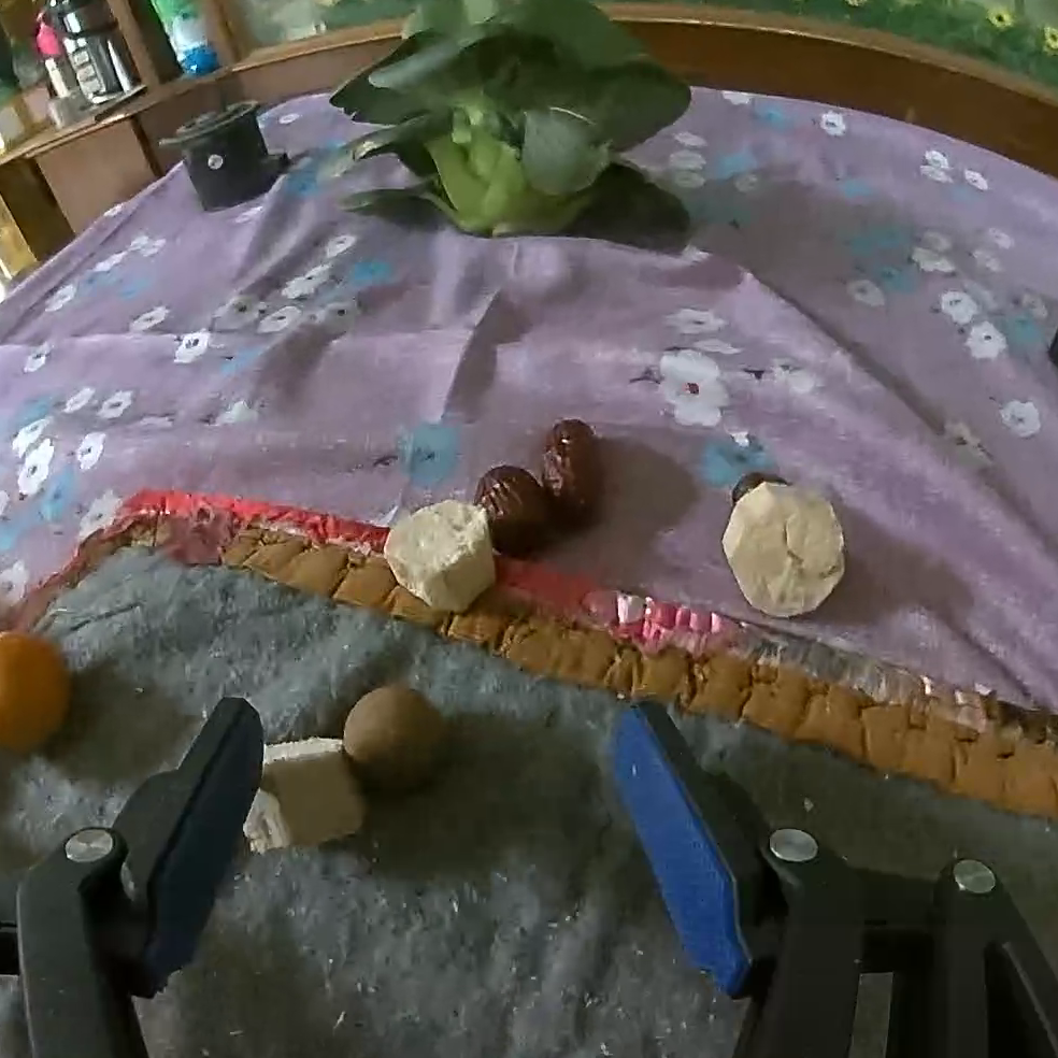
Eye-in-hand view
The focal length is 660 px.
- Work out how far the purple flowered cloth at <856, 316> is from the camera's viewpoint. In centimetres, please. Roughly is fine.
- 21 cm.
- Can you estimate how wide the brown round fruit at <397, 733> actually is, in centimetres? Roughly is fine.
- 2 cm.
- Based on this photo, what's the distance between the brown round fruit at <397, 733> and the beige cube at <306, 802>, in centimetres? Roughly is fine.
- 2 cm.
- The beige cube at <306, 802> is how far from the camera, in centimetres? Roughly is fine.
- 12 cm.
